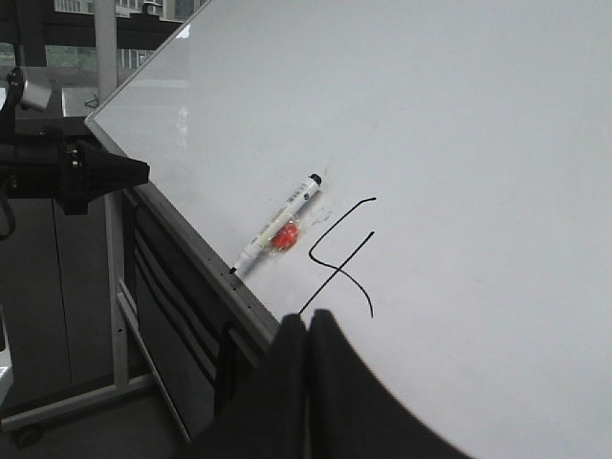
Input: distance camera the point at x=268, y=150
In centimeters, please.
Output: 53.6
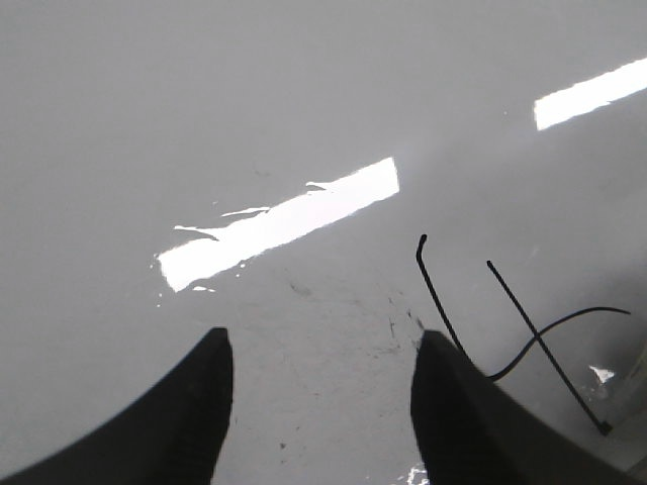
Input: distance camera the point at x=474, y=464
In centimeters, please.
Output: 7.7
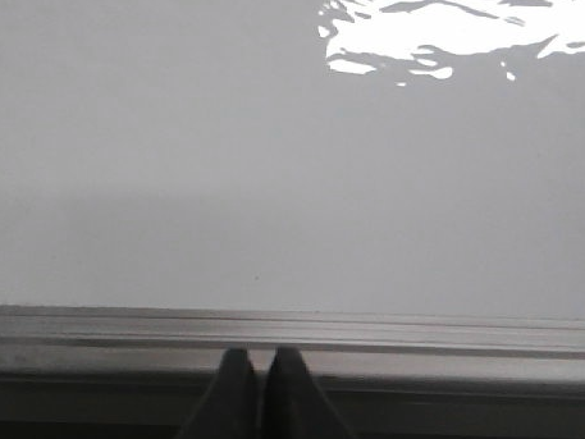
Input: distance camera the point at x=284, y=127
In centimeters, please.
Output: 19.6
